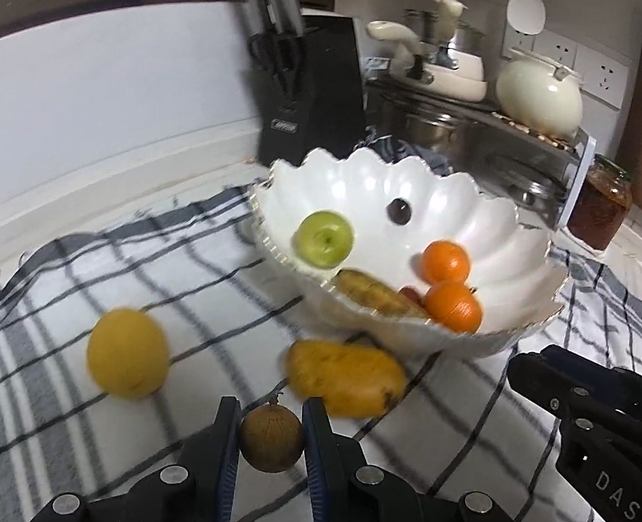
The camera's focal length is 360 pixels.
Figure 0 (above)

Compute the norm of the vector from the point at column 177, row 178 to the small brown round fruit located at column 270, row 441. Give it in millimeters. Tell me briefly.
That's roughly 434 mm.
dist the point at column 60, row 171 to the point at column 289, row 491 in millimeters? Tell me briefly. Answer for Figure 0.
About 405 mm.
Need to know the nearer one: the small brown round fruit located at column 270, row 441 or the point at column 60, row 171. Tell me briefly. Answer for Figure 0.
the small brown round fruit located at column 270, row 441
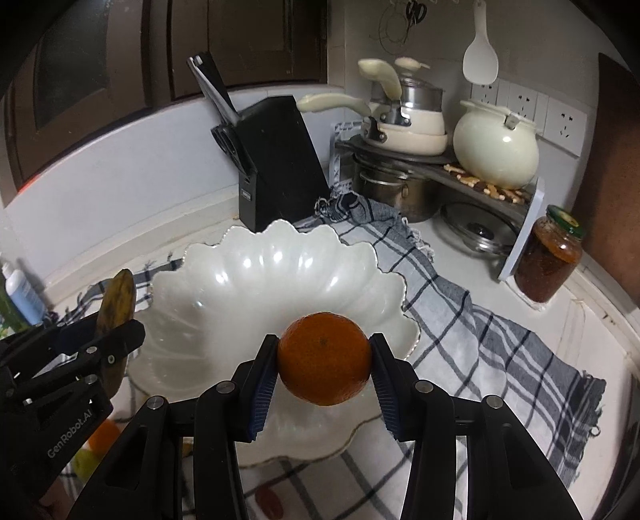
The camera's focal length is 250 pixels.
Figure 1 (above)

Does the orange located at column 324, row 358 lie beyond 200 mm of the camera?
nope
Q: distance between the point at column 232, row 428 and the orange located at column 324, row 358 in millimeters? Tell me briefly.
48 mm or so.
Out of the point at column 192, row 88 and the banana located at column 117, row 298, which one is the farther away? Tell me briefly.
Looks like the point at column 192, row 88.
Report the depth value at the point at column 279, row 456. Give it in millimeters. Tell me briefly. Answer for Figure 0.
95 mm, roughly.
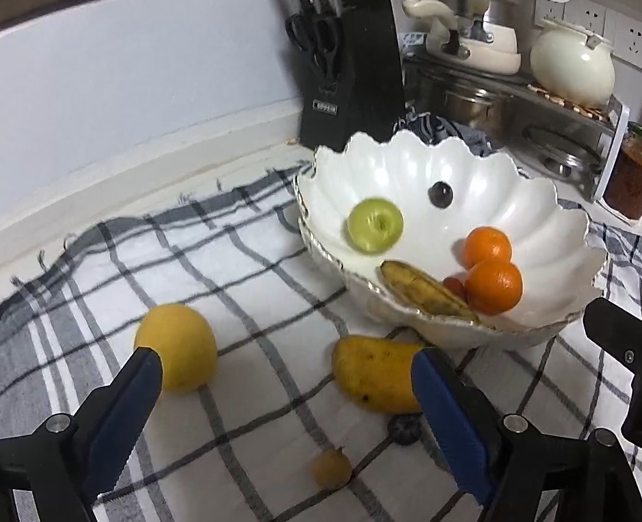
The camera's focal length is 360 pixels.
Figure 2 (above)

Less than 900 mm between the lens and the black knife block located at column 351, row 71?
yep
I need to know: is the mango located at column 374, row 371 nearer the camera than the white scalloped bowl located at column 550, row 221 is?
yep
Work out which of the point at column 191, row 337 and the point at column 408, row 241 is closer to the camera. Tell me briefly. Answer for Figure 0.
It's the point at column 191, row 337.
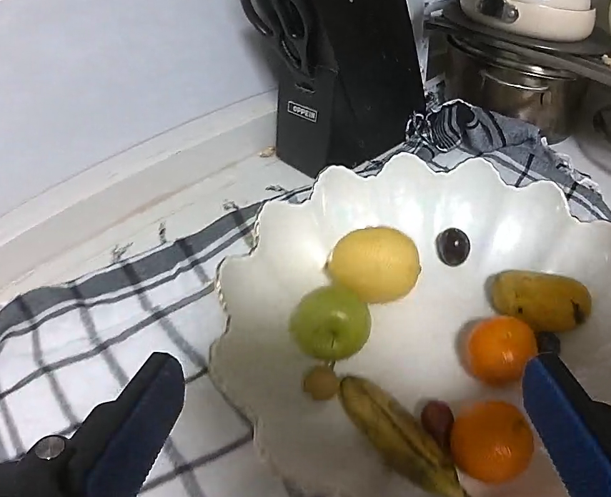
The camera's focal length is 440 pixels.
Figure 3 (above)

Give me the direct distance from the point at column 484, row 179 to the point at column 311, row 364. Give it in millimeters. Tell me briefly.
Close to 201 mm.
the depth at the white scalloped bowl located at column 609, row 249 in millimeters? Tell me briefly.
It's roughly 265 mm from the lens.
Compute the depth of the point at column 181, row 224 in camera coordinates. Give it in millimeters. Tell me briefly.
Approximately 414 mm.
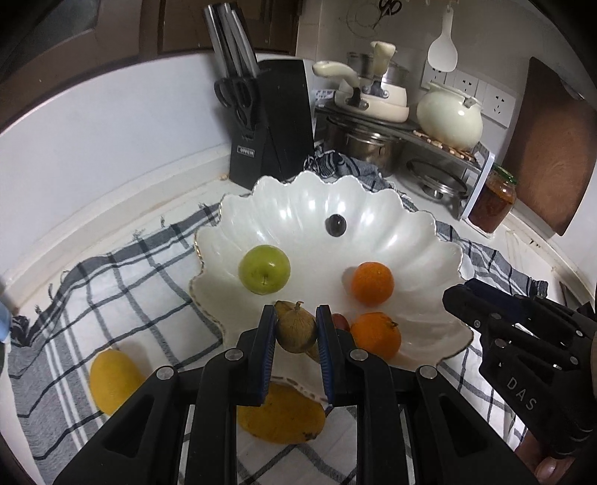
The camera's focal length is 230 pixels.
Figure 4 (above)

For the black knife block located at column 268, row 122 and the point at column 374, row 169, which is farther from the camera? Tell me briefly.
That's the point at column 374, row 169.
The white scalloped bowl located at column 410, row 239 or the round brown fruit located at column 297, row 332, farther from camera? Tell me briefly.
That's the white scalloped bowl.
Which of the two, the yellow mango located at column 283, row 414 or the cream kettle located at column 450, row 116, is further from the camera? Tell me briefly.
I think the cream kettle.
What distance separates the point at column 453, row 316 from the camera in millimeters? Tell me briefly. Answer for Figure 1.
279 mm or so.
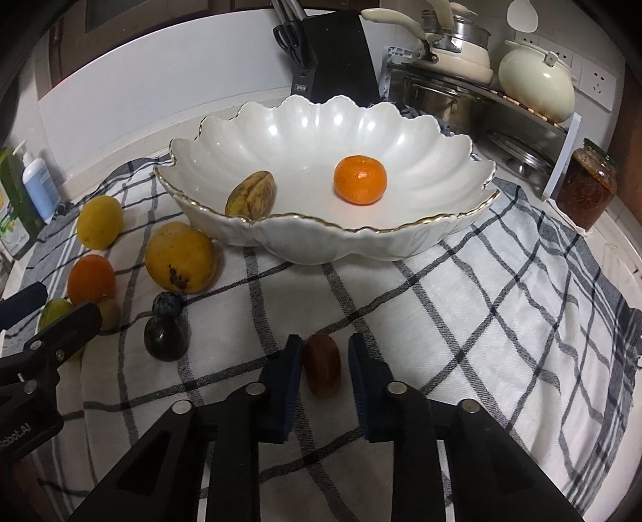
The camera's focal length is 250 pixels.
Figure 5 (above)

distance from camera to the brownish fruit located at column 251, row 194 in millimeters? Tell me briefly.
Somewhere near 156 mm.
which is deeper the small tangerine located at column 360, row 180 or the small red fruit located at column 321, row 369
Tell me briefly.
The small tangerine is deeper.
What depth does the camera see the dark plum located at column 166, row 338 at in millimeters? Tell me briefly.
The depth is 115 mm.
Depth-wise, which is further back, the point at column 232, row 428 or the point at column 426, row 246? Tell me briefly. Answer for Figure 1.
The point at column 426, row 246 is more distant.
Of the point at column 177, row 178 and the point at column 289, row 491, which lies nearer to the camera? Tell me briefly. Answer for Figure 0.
the point at column 289, row 491
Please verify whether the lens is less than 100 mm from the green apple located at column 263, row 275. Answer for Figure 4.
nope
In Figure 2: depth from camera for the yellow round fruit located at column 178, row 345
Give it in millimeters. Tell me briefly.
192 mm from the camera.
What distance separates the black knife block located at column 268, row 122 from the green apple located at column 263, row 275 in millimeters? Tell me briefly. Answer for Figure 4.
Somewhere around 237 mm.
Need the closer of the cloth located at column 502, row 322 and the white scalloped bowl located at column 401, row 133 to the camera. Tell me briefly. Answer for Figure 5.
It looks like the cloth is nearer.
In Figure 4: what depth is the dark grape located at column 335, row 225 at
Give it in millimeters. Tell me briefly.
Roughly 299 mm.
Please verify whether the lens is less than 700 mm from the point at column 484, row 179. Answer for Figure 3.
yep
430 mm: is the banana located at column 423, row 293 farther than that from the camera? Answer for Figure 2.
nope
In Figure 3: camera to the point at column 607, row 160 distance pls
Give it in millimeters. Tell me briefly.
Looks like 458 mm.
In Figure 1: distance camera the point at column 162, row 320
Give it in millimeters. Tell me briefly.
It's roughly 232 mm from the lens.
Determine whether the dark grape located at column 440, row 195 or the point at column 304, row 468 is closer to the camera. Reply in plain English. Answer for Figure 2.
The point at column 304, row 468, by the look of it.
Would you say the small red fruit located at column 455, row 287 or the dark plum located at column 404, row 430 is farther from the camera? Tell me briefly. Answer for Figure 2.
the small red fruit
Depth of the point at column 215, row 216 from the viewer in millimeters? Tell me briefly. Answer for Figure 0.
About 385 mm from the camera.
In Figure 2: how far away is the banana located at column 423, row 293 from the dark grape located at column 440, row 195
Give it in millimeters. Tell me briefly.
It comes to 167 mm.
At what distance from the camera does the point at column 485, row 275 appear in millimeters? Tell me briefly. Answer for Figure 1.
Around 352 mm.
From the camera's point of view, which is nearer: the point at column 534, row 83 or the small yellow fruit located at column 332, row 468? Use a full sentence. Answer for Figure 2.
The nearer one is the small yellow fruit located at column 332, row 468.
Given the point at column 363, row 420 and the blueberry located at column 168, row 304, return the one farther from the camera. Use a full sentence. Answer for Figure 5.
The farther one is the blueberry located at column 168, row 304.
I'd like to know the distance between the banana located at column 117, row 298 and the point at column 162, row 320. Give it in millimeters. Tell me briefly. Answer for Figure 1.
I get 130 mm.
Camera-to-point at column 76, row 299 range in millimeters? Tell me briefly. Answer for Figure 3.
About 342 mm from the camera.
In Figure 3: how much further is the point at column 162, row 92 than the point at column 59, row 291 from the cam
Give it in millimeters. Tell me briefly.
Depth difference is 56 mm.
